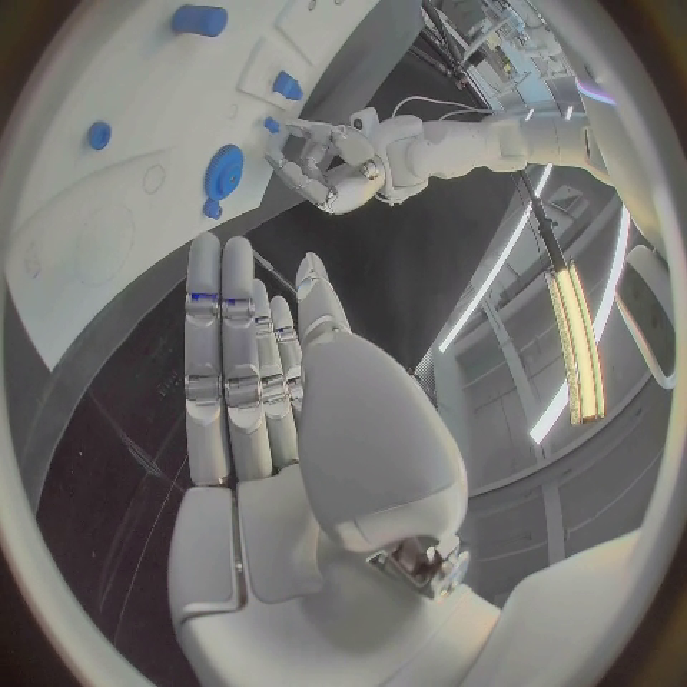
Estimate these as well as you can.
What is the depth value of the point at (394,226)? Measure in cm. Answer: It's roughly 86.7cm from the lens.
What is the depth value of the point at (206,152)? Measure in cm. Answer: It's roughly 14.1cm from the lens.
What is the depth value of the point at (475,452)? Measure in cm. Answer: It's roughly 176.1cm from the lens.
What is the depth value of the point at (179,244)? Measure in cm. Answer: It's roughly 19.1cm from the lens.
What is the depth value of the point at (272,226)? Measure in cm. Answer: It's roughly 89.1cm from the lens.
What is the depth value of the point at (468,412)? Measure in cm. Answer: It's roughly 205.0cm from the lens.
